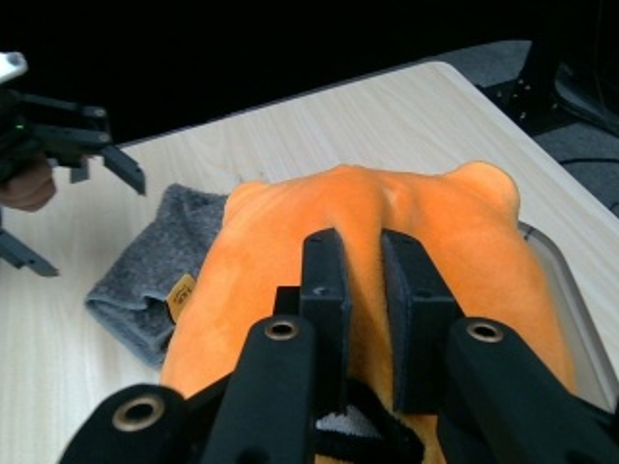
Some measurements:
- Work out how far the point located at (153, 277) is from the camera's viewpoint.
- 0.34m
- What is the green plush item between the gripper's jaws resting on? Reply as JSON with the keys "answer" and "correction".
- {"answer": "It is over a light wood-grain table.", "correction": "The plush item is orange, not green."}
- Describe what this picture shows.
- A black gripper is pinching a soft, fuzzy orange item above a pale table, with a grey cloth beside it and another gripper at the left.
- Camera-to-spot at pixel (14, 161) range?
- 0.31m
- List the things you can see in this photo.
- A black gripper, a soft orange item, a grey cloth with a yellowish tag, a light tabletop, part of a tray-like object and another gripper at the left.
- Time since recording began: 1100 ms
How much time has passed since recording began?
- 1100 ms
